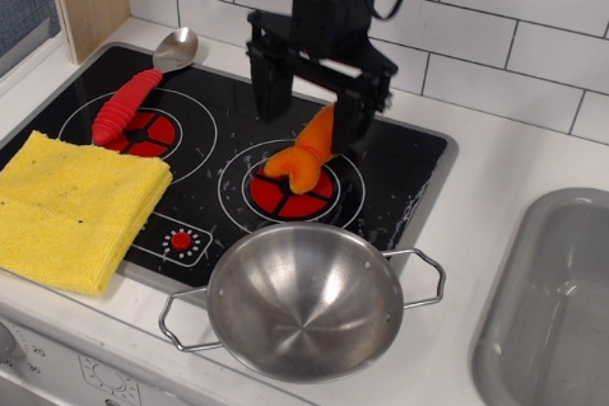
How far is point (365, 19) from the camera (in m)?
0.45
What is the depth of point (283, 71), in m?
0.49
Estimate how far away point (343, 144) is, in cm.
46.4
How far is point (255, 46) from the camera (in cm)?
46.9
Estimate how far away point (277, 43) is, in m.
0.47
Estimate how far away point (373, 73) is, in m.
0.43
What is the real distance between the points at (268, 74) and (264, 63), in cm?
0.9
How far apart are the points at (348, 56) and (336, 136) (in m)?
0.05
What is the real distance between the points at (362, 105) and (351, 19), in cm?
4.9
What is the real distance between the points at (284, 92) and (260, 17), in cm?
5.7
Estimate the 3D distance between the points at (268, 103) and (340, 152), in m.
0.06
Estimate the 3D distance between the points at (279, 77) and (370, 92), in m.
0.07
